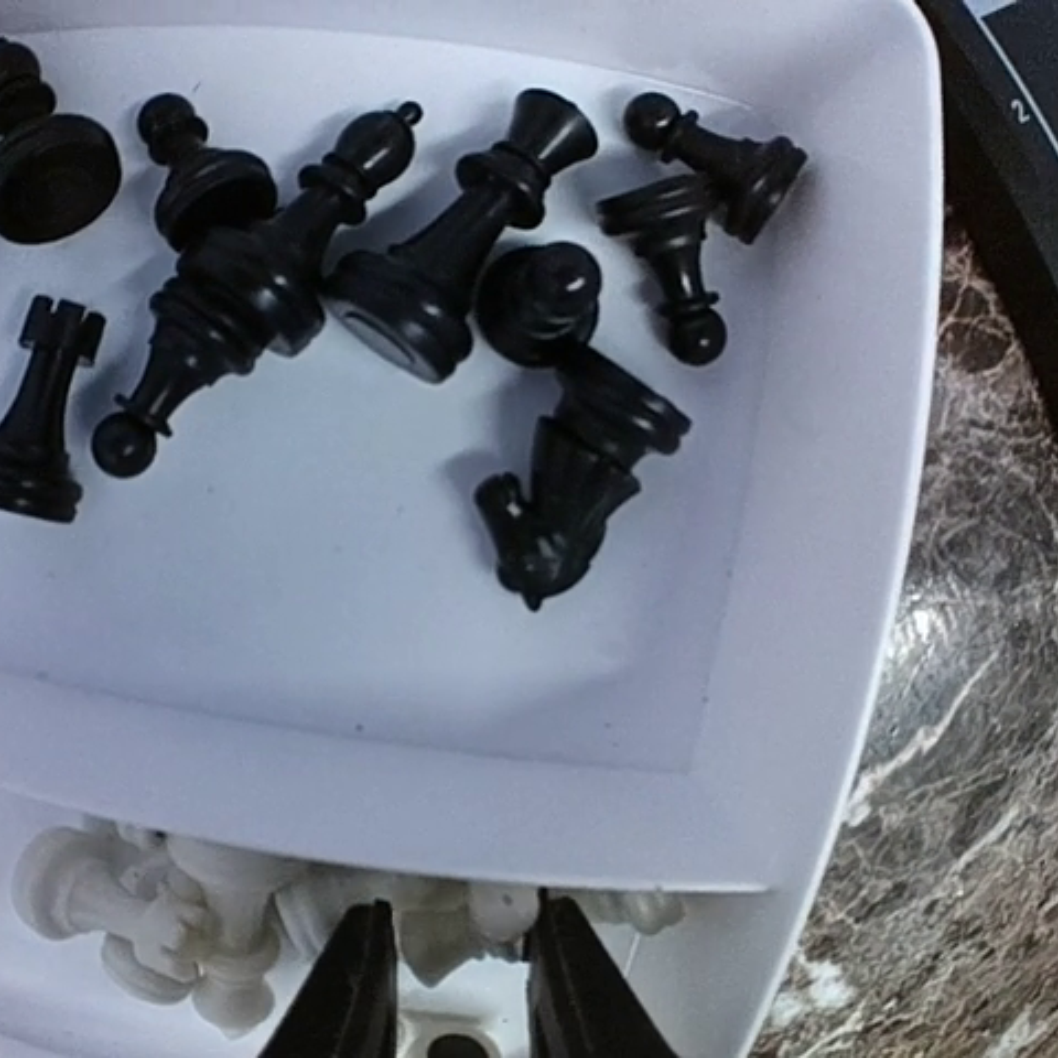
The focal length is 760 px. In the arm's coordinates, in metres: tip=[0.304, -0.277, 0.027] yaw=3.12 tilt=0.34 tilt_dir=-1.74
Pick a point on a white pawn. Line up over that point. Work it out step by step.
White pawn: pixel (69, 893)
Going straight down, the gripper lands at: (462, 932)
Gap right in the picture ≈ -0.059 m
Gap up in the picture ≈ 0.001 m
Picture right, in the arm's axes = (cos(yaw), sin(yaw)) = (cos(3.12), sin(3.12)) = (-1.000, 0.022)
Picture up, in the arm's axes = (-sin(yaw), cos(yaw)) = (-0.022, -1.000)
Move = gap right × picture right + gap up × picture up = -0.059 × (-1.000, 0.022) + 0.001 × (-0.022, -1.000) = (0.059, -0.002) m
Target = tip + move = (0.304, -0.277) + (0.059, -0.002) = (0.363, -0.279) m
Distance to move = √(0.059² + (-0.002)²) = 0.059 m
Lined up before moving (within 0.02 m)? 0.059 ≥ 0.02, so no
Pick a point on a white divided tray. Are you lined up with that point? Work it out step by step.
White divided tray: pixel (270, 649)
Going straight down, the gripper lands at: (462, 932)
Gap right in the picture ≈ -0.024 m
Gap up in the picture ≈ 0.038 m
Picture right, in the arm's axes = (cos(yaw), sin(yaw)) = (cos(3.12), sin(3.12)) = (-1.000, 0.022)
Picture up, in the arm's axes = (-sin(yaw), cos(yaw)) = (-0.022, -1.000)
Move = gap right × picture right + gap up × picture up = -0.024 × (-1.000, 0.022) + 0.038 × (-0.022, -1.000) = (0.023, -0.039) m
Target = tip + move = (0.304, -0.277) + (0.023, -0.039) = (0.327, -0.316) m
Distance to move = √(0.023² + (-0.039)²) = 0.045 m
Lined up (within 0.02 m)? 0.045 ≥ 0.02, so no
